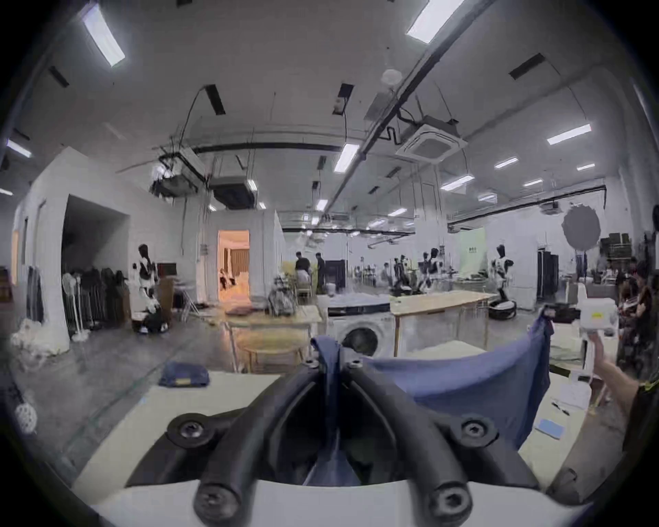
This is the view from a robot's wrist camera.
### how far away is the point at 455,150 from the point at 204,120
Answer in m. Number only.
6.33

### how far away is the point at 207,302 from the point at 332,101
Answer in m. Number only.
6.81

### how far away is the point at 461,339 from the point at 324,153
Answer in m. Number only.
6.99

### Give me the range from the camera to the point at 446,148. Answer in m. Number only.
2.76

